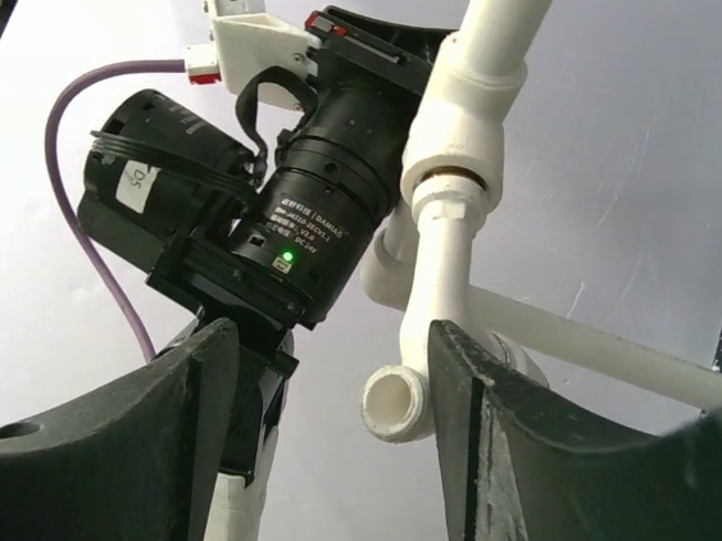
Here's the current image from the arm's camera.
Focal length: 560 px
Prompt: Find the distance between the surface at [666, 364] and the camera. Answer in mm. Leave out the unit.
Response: 329

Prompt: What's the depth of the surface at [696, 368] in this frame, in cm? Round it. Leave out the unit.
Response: 33

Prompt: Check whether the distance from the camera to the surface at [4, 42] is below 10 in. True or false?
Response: False

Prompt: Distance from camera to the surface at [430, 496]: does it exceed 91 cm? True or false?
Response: False

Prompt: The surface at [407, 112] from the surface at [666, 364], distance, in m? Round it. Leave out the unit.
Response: 0.22

